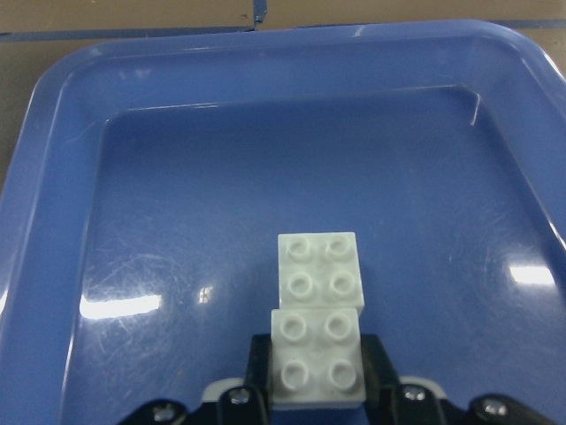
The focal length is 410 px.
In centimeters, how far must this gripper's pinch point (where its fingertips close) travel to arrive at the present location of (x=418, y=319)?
4.7

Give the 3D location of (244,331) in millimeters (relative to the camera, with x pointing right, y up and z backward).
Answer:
(-16, -48, -168)

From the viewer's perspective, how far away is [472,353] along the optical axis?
16.3 centimetres

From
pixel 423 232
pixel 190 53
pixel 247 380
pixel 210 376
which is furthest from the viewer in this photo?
pixel 190 53

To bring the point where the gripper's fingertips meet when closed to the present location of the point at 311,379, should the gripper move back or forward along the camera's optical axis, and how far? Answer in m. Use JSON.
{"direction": "back", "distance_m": 0.021}

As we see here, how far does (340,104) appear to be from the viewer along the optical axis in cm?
24.0

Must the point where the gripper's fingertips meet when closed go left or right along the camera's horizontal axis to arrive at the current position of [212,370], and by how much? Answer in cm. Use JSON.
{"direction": "left", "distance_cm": 4.0}

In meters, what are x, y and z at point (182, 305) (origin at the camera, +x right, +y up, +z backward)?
(-0.043, -0.039, -0.173)

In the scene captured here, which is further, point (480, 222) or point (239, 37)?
point (239, 37)

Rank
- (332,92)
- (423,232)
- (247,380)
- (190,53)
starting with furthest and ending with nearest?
(332,92), (190,53), (423,232), (247,380)

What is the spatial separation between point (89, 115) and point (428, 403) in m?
0.21

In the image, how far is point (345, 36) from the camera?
8.87 inches

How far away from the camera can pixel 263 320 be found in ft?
0.56

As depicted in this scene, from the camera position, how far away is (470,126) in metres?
0.23

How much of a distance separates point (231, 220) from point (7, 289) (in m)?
0.09

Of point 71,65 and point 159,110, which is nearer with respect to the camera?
point 71,65

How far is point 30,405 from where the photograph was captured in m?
0.14

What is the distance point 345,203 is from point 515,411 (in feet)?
0.39

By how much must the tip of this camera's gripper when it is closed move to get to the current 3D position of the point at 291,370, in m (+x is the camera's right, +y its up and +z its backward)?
(-0.010, 0.004, 0.020)

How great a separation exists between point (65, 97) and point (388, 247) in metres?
0.17

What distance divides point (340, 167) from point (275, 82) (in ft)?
0.21

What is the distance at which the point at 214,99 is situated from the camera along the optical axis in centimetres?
23.7

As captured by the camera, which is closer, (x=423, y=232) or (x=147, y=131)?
(x=423, y=232)

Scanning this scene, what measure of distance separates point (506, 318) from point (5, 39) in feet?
1.11

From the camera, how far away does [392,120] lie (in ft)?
0.76

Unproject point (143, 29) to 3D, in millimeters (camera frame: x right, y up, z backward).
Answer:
(-96, 125, -280)

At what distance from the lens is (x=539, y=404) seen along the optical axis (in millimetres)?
153
